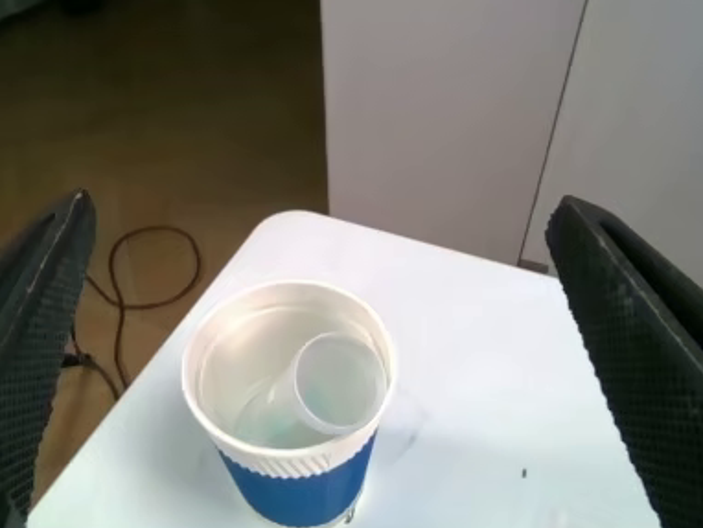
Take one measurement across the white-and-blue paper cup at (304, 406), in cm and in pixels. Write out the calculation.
Real span ≈ 7.1 cm
Edges: (183, 368), (376, 429)
Apparent span = √((376 − 183)² + (429 − 368)²) = 202 px
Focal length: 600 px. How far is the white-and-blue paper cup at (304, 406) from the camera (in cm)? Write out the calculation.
Depth = focal length × real span / apparent span = 600 × 7.1 / 202 = 21.1 cm
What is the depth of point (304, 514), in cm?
23.5
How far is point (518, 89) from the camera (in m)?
0.98
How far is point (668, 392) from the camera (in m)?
0.08
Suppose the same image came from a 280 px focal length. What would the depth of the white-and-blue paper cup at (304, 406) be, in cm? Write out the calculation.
Depth = focal length × real span / apparent span = 280 × 7.1 / 202 = 9.8 cm
